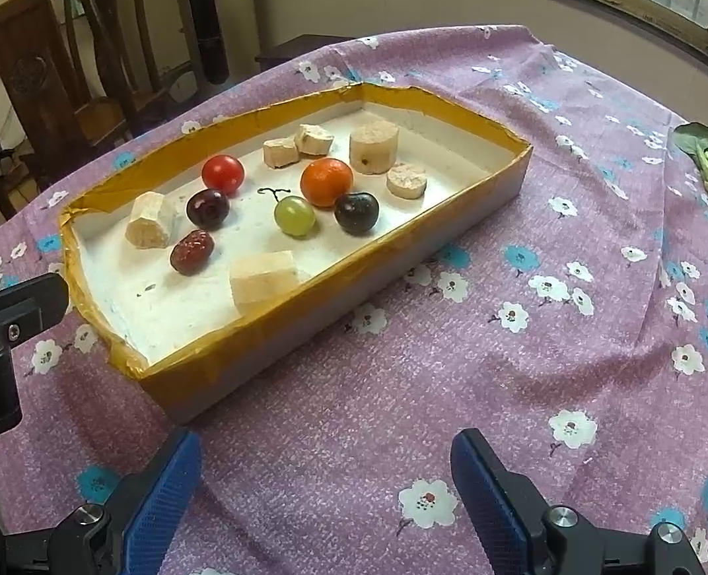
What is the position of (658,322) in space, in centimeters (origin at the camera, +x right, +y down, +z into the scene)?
(20.2, 1.7, 21.2)

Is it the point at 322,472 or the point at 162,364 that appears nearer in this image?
the point at 162,364

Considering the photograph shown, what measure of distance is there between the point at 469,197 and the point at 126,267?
0.220m

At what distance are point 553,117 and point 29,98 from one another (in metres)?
0.945

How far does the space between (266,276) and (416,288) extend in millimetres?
87

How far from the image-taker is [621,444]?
0.166 meters

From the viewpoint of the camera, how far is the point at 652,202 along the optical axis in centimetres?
28.5

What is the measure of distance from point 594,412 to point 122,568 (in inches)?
8.30

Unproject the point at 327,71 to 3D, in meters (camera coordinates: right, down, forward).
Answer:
(-0.024, -0.240, 0.404)

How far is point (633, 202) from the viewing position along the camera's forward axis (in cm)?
29.7

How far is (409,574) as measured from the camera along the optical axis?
13.3 cm

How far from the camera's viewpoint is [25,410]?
16.4cm

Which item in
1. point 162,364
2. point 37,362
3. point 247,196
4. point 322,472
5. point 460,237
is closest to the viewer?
point 162,364

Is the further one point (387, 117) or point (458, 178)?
point (387, 117)

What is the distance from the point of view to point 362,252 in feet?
0.588

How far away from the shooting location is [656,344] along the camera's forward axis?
201 millimetres

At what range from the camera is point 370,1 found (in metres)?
1.374

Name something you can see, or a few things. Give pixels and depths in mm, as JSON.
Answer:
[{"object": "red tomato", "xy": [223, 173], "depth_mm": 271}, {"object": "red date", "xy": [191, 252], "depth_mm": 229}, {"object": "green grape", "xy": [294, 216], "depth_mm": 246}]
